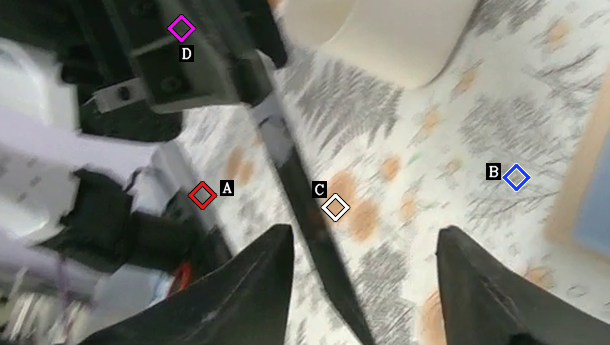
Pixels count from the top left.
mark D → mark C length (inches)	9.0
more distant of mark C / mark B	mark C
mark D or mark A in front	mark D
